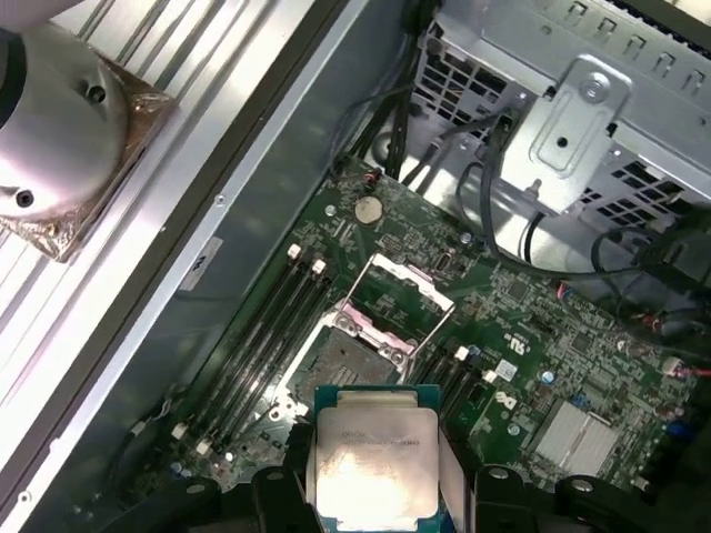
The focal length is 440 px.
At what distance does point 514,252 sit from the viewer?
1.095 feet

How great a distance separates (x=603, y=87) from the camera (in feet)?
0.80

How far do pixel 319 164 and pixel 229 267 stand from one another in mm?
98

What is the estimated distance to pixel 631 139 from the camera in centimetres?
24.4

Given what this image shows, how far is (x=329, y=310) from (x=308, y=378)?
0.165ft

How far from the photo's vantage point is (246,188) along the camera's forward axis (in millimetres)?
182

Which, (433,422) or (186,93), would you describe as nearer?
(433,422)

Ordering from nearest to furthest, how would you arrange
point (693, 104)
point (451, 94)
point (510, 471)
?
point (510, 471) < point (693, 104) < point (451, 94)

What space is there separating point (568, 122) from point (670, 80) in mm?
63

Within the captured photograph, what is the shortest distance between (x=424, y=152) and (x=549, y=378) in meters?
0.19

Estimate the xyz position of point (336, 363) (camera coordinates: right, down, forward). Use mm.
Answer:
(-12, 65, 313)

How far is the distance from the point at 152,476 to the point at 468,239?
0.28 metres

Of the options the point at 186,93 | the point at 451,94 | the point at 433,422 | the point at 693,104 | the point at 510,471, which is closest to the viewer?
the point at 510,471

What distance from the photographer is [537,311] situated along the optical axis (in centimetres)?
31.6

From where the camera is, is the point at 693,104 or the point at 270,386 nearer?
the point at 693,104

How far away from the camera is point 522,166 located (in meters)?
0.24

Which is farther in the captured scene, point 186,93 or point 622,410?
point 186,93

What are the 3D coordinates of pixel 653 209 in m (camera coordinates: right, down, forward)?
(0.195, -0.040, 0.282)

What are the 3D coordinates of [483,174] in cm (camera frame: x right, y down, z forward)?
(7.7, -5.7, 25.8)

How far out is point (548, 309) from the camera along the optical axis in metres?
0.32

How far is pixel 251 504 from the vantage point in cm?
10.3

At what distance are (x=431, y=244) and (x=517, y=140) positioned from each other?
101 millimetres

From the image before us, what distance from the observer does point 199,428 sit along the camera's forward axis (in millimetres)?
305
